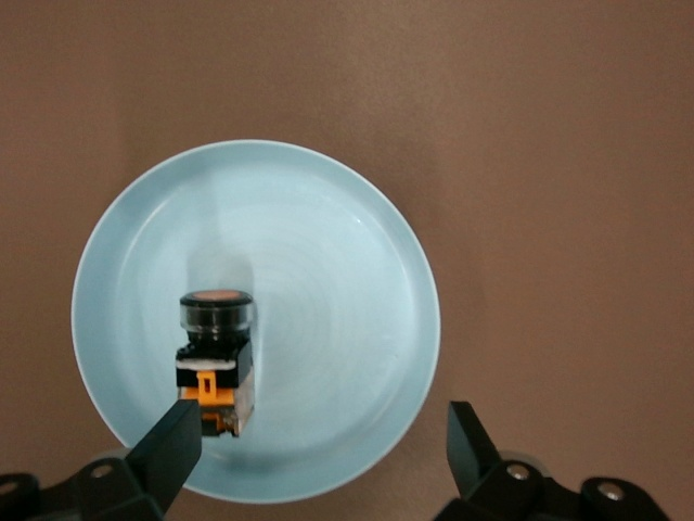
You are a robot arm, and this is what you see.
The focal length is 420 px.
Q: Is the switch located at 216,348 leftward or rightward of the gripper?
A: Left
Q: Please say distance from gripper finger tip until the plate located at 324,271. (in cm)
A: 8.4 cm
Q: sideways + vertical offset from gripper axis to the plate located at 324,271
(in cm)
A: 0.3 cm to the left, 5.3 cm up
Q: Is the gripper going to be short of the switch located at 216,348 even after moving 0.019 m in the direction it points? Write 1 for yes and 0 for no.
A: 1
